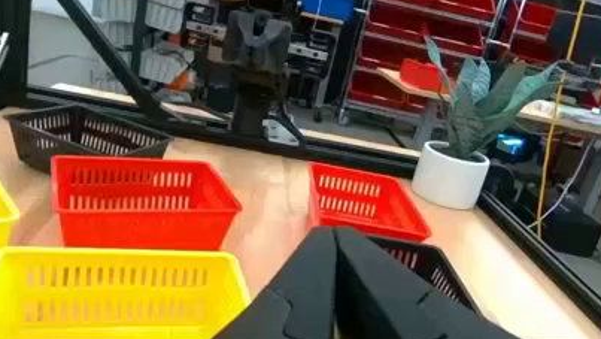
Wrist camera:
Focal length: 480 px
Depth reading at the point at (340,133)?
about 421.9 cm
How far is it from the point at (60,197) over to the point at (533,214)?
about 313.0 cm
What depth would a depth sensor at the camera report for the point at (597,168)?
about 297.6 cm
